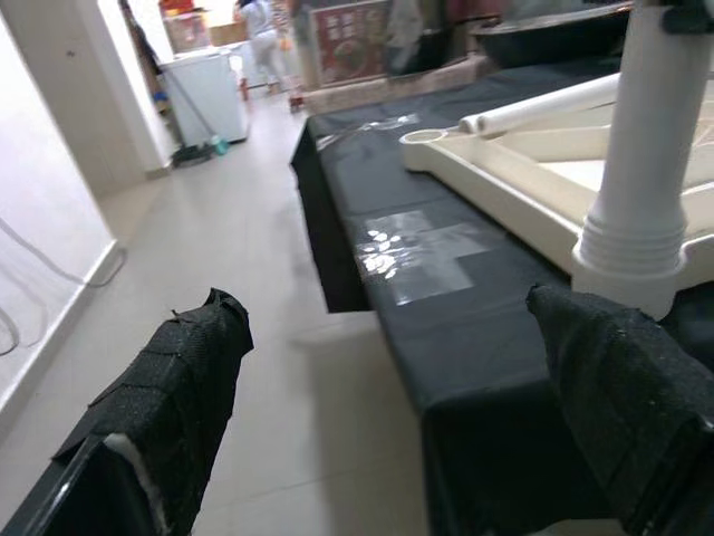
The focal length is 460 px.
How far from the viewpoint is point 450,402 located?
0.827 feet

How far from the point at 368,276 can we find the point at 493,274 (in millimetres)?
100

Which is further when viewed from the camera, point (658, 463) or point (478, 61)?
point (478, 61)

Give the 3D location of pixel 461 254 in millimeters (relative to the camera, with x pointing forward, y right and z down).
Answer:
(380, 84, -14)

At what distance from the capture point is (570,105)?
1.820ft

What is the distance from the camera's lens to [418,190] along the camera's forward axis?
51.5 cm

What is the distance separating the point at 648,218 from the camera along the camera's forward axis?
0.776 ft

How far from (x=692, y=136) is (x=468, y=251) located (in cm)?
18.1

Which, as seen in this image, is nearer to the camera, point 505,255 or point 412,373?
point 412,373

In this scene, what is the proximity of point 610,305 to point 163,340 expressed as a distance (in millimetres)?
81

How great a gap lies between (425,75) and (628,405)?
1311 millimetres

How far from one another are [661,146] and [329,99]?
112.2 centimetres

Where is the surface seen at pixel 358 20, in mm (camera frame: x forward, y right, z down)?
(1197, -6, -662)

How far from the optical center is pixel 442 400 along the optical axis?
25.3 centimetres

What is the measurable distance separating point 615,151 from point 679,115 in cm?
3.2

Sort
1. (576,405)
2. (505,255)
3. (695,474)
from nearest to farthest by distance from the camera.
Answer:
(695,474)
(576,405)
(505,255)

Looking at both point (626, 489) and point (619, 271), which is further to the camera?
point (619, 271)

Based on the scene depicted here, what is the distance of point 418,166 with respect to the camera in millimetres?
563

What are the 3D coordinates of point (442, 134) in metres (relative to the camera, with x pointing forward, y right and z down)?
(0.577, 0.103, -0.173)

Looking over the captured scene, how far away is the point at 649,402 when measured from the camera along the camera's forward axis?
0.07 m

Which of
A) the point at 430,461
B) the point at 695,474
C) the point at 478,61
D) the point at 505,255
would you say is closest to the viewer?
the point at 695,474

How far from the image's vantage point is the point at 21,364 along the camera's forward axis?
1393mm

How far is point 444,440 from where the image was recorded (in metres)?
0.25
